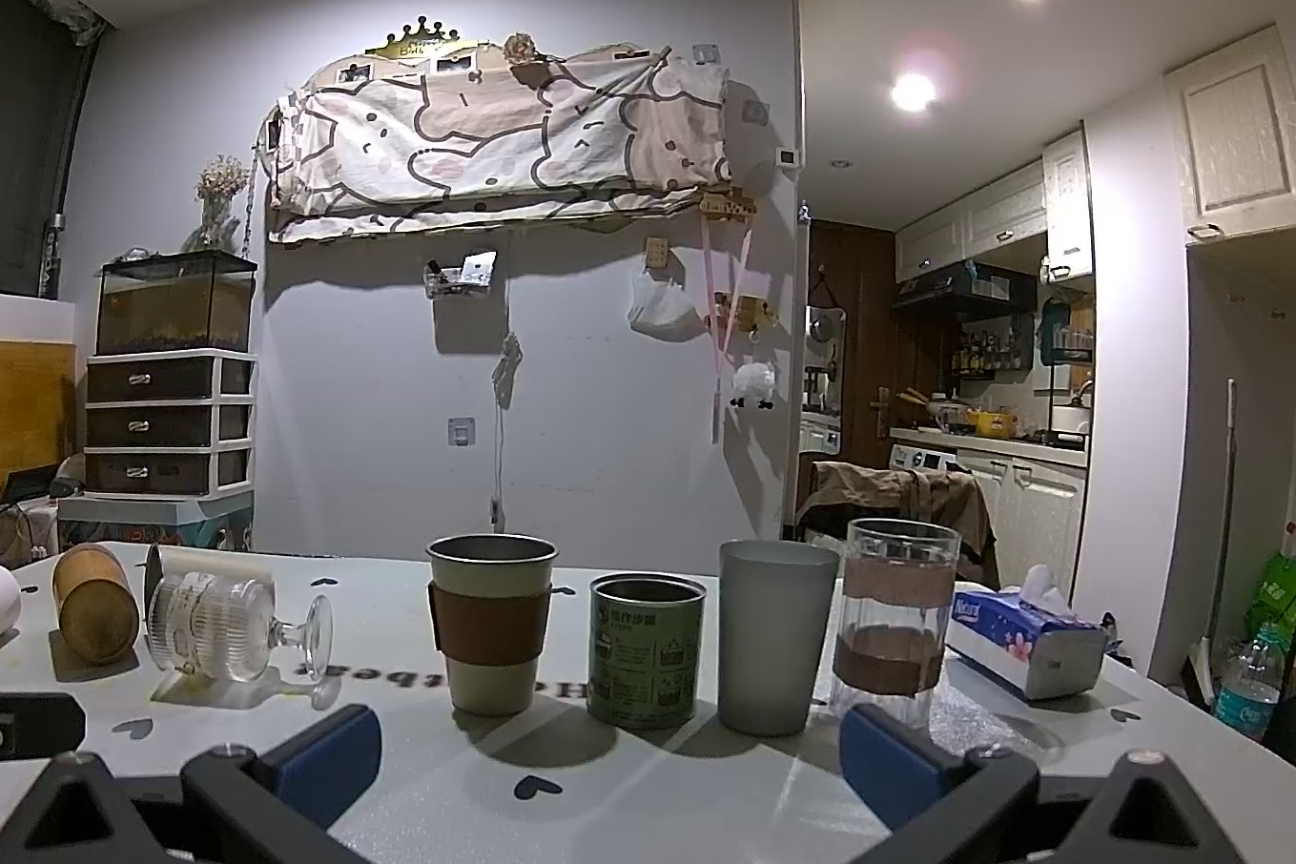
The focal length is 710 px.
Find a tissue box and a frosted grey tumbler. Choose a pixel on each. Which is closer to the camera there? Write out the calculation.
Tissue box: at (1042, 653), depth ≈ 45.0 cm
Frosted grey tumbler: at (772, 588), depth ≈ 40.1 cm
Comparison: 40.1 < 45.0
Closer: frosted grey tumbler
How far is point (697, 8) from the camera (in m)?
1.233
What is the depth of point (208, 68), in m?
1.217
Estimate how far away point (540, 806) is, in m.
0.334
